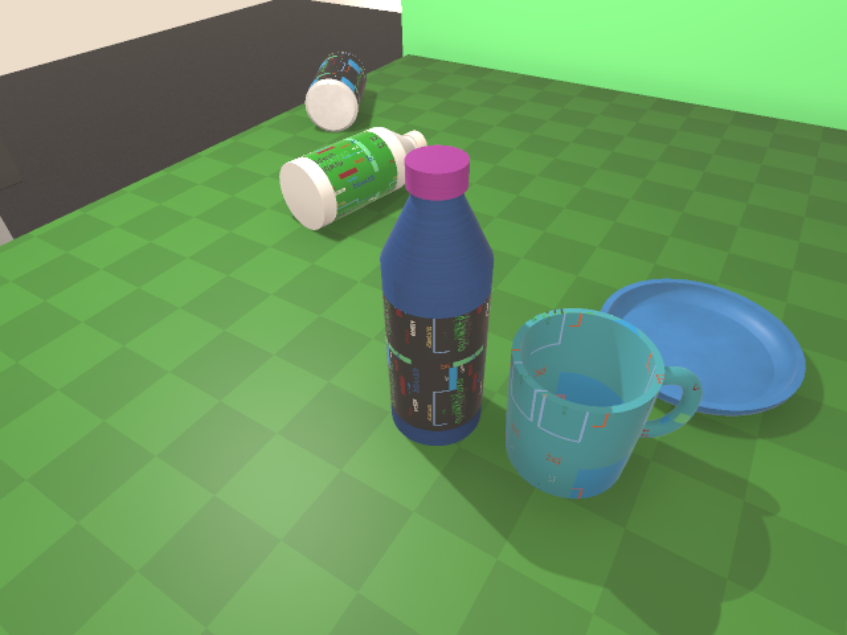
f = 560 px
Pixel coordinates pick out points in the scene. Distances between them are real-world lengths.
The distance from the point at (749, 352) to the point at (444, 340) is 25.0 cm.
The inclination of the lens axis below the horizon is 41 degrees.
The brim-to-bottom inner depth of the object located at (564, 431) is 7.7 cm.
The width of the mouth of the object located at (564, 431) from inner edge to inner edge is 7.0 cm.
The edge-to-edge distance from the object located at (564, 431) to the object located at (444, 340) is 1.6 cm.
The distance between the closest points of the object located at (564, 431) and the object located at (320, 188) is 25.8 cm.
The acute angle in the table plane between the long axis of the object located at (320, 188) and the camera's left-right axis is 47 degrees.
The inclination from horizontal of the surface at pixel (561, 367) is 88 degrees.
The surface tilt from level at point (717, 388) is 0 degrees.
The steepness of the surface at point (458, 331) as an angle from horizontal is 90 degrees.
